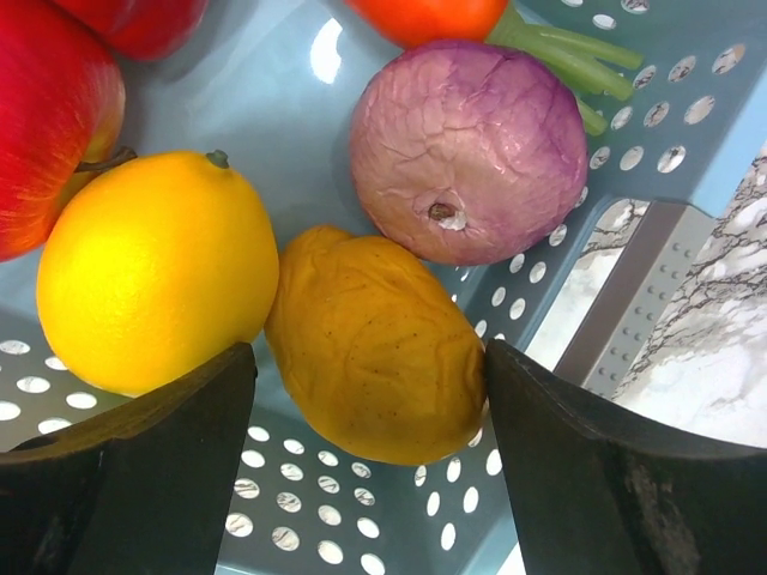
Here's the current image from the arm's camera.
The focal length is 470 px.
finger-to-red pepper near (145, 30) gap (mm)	111
